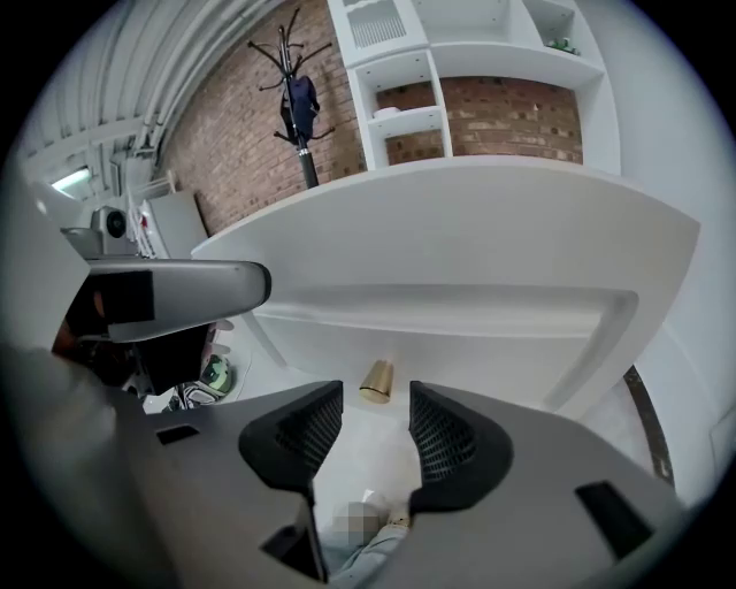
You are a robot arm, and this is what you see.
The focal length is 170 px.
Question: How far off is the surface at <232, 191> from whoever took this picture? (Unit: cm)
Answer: 116.8cm

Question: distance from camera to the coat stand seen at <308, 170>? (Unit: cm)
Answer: 62.3cm

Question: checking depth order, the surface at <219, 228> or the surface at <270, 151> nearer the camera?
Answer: the surface at <270, 151>

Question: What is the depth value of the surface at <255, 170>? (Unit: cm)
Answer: 101.1cm

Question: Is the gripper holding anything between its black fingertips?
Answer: No, they're apart with nothing gripped.

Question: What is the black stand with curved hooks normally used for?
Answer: It is normally used for hanging up coats, hats and bags.

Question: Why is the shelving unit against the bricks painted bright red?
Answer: The shelving unit isn't red; it is white.

